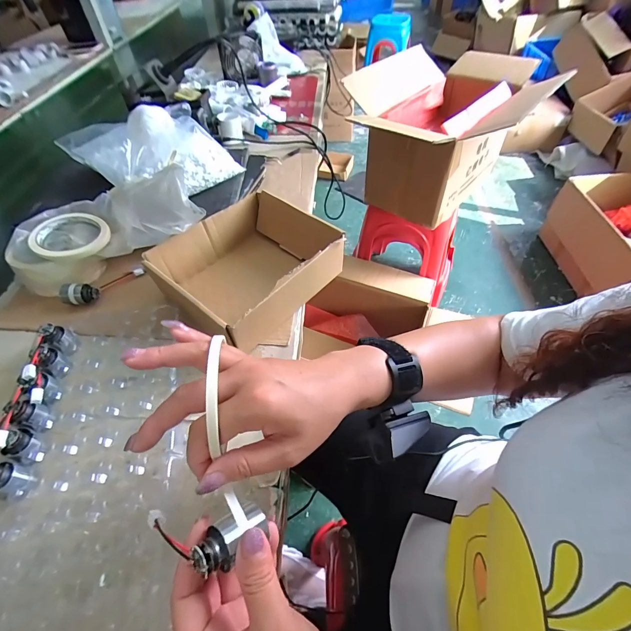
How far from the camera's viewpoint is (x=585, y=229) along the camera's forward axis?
1.415 meters

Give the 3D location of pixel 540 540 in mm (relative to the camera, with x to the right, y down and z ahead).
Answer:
(127, 127, 188)

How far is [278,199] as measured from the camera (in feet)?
1.643

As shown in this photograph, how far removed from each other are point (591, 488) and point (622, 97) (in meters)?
2.537

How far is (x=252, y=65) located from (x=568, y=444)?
114.5 centimetres

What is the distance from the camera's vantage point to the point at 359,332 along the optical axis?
1.136 metres

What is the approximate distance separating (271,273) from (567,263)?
1.506 meters

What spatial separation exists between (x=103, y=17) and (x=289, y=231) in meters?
1.395

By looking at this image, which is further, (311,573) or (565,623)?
(311,573)

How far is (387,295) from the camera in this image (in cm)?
105.9

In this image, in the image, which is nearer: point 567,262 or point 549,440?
point 549,440

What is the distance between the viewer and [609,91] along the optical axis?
176.4 centimetres

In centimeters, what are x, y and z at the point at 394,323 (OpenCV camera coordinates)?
(25.8, 2.5, 109.1)

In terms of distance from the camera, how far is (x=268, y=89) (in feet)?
2.910

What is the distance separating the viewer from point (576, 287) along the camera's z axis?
142.3 cm

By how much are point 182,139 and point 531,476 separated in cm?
62.7

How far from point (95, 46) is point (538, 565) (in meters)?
1.763

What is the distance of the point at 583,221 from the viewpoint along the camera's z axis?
4.645ft

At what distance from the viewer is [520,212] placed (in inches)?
66.47

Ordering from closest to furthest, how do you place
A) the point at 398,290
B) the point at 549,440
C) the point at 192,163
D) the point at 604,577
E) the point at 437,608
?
the point at 604,577 → the point at 549,440 → the point at 437,608 → the point at 192,163 → the point at 398,290

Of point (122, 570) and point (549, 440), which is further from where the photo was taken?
point (122, 570)

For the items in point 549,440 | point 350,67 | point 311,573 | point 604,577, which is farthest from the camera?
point 350,67

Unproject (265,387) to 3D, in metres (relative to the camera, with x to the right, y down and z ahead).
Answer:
(-0.033, 0.047, 0.216)
